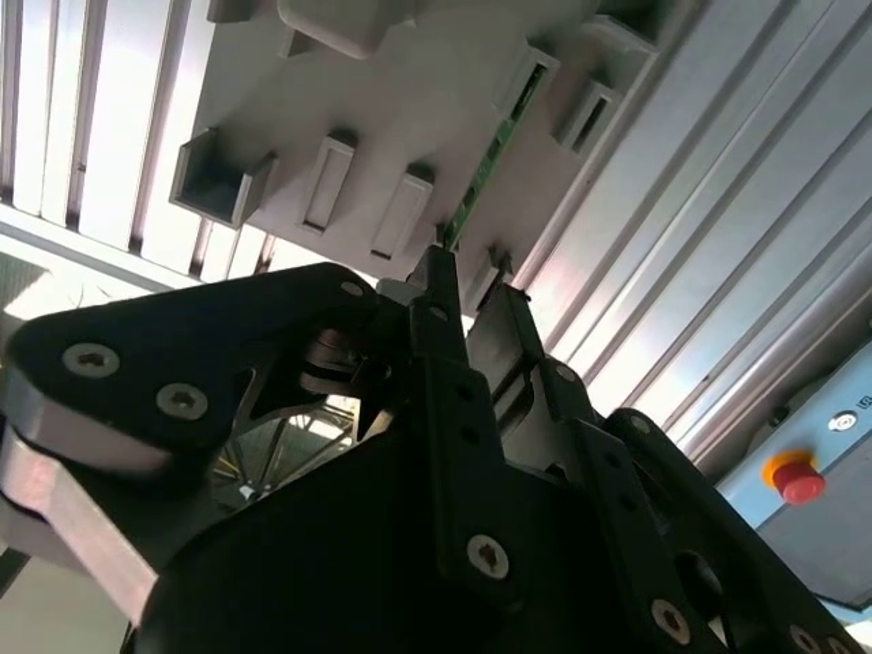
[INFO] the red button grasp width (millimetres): 26
